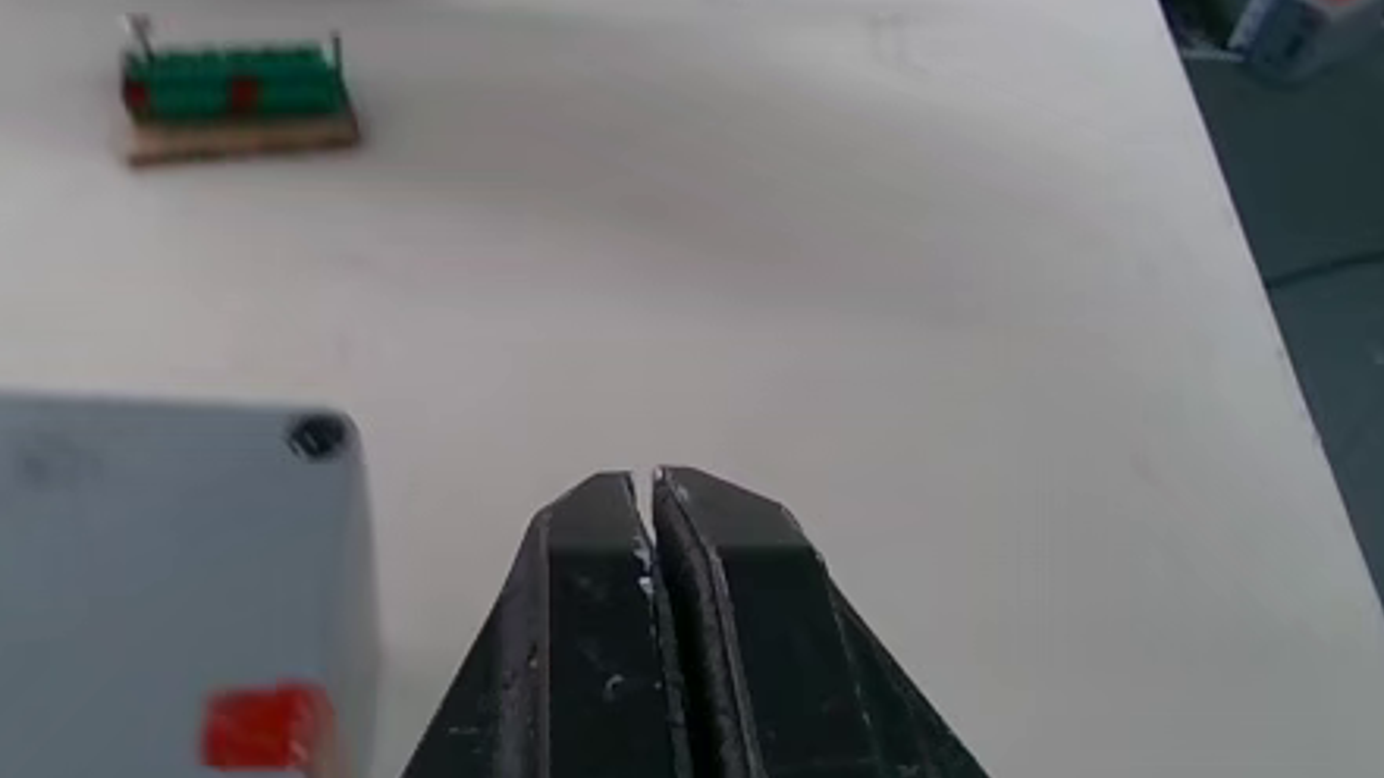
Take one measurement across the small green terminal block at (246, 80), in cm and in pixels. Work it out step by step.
Physical size ≈ 4.7 cm
Edge pixels: (125, 92), (344, 72)
Size in pixels = √((344 − 125)² + (92 − 72)²) = 220 px
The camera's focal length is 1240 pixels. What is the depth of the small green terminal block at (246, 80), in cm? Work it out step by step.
Distance from the camera = focal length × physical size / size in pixels = 1240 × 4.7 / 220 = 26.5 cm
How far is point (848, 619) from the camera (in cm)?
7.3
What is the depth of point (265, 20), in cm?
30.2
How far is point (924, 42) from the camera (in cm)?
31.5
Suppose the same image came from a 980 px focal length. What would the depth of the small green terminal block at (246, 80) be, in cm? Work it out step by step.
Distance from the camera = focal length × physical size / size in pixels = 980 × 4.7 / 220 = 20.9 cm
